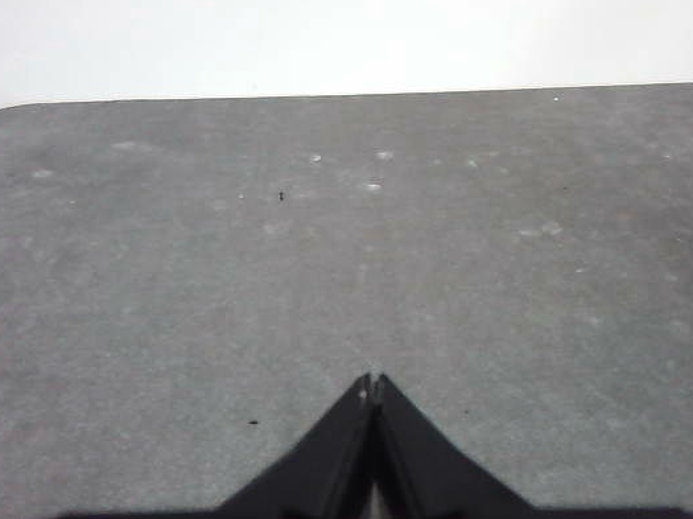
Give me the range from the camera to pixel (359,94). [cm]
74cm
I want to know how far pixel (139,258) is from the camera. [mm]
419mm
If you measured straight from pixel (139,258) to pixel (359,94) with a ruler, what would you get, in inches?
16in
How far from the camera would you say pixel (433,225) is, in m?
0.45m
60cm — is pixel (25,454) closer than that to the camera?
yes
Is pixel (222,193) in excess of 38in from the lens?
no
